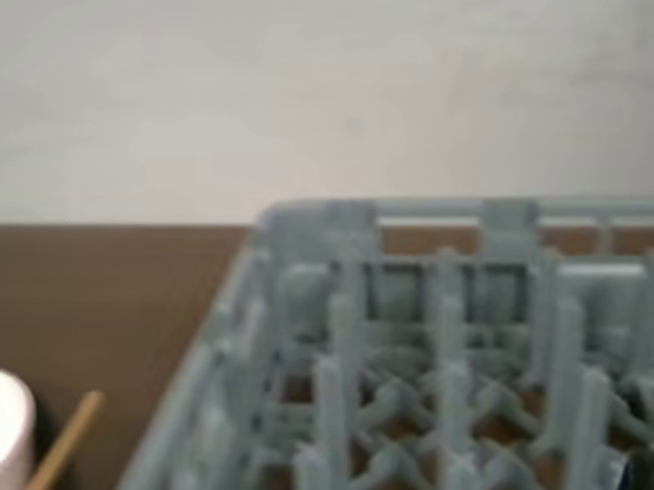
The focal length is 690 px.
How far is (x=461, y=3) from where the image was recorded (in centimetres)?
56.8

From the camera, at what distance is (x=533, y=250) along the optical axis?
0.444m

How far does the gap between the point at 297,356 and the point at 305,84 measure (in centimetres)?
27.2

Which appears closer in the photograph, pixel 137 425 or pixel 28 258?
pixel 137 425

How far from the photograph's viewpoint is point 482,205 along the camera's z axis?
0.437 meters

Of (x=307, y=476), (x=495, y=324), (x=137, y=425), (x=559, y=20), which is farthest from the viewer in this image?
(x=559, y=20)

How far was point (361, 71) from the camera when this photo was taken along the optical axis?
60.1 centimetres

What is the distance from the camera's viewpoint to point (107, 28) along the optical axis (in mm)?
612

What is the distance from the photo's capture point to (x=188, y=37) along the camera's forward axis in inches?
23.90

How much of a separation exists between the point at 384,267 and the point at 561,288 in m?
0.109

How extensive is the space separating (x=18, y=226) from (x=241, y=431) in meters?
0.471

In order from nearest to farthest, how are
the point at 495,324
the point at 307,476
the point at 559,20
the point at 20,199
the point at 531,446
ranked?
the point at 307,476
the point at 531,446
the point at 495,324
the point at 559,20
the point at 20,199

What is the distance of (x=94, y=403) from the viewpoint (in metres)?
0.384

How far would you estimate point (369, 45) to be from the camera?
0.591 m

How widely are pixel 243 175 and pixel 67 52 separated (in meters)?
0.202

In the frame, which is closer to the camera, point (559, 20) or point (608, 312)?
point (608, 312)

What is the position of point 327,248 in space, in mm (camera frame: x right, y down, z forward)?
(-1, 2, 457)

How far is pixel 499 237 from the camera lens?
0.444 meters

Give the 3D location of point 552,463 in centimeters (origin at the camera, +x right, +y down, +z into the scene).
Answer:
(11.3, 11.0, 36.0)

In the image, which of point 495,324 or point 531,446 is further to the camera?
point 495,324

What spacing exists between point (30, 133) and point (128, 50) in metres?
0.140

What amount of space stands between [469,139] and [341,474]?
0.367m

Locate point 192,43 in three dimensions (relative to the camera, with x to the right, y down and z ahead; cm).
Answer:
(-12.1, -18.1, 60.8)
